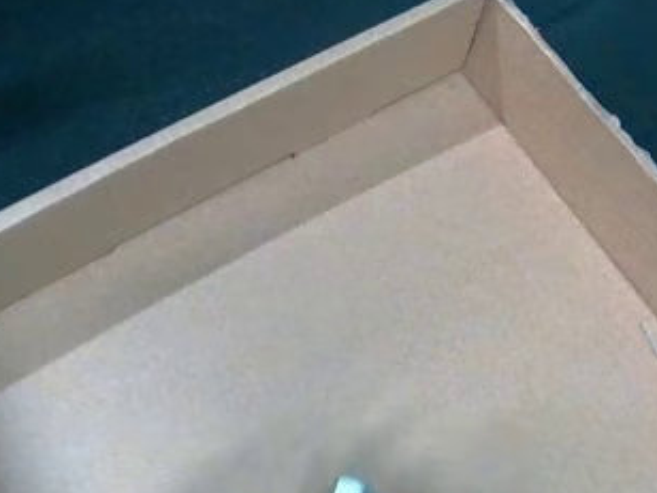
Operator: how far apart the cardboard box at (199,161) and the spot at pixel (506,180)
Robot: 3.9 inches.
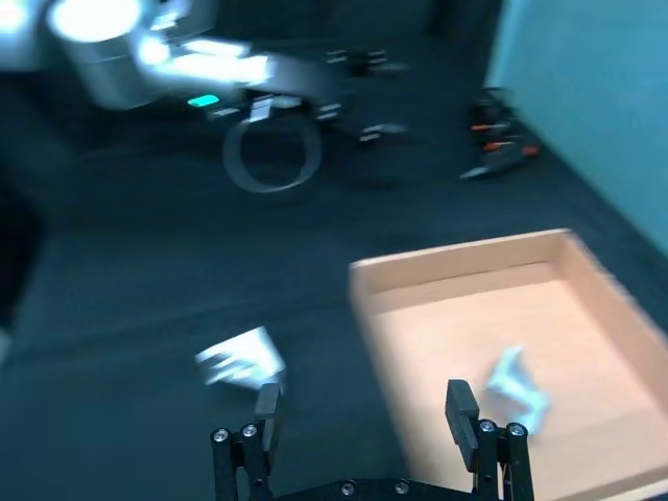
Operator: how far apart the box wall at (459,267) and the boxed angle iron at (517,386)
Robot: 4.3 inches.
